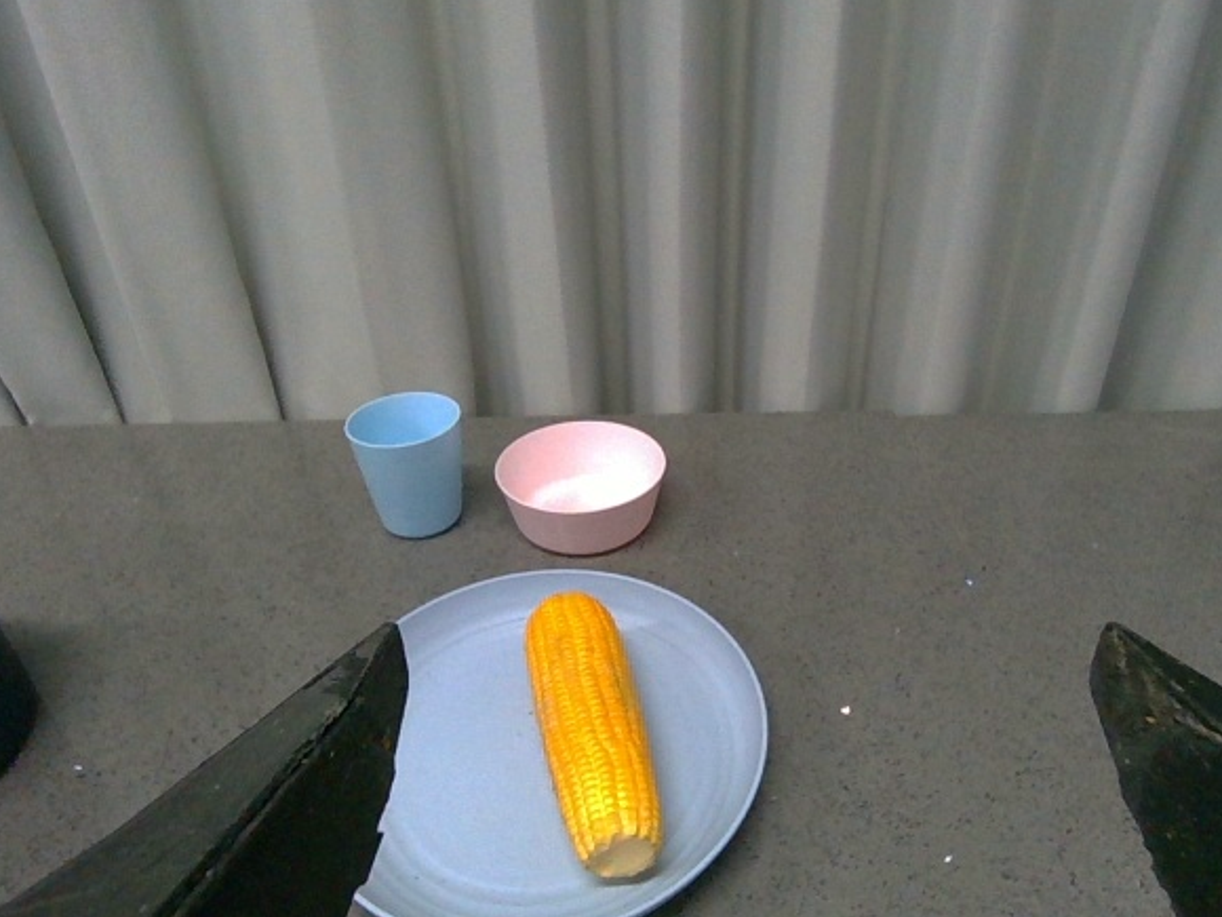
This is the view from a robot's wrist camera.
[request] If the image were rotated by two quarter turns, would the cup sit on the right or left?
[reply] right
[request] If a gradient fades the image to black at its top edge, which of the cup or the corn would be dimmed more?
[reply] the cup
[request] Pushing the cup from its left side in the image, would it travel toward the middle or the edge of the photo?
[reply] the middle
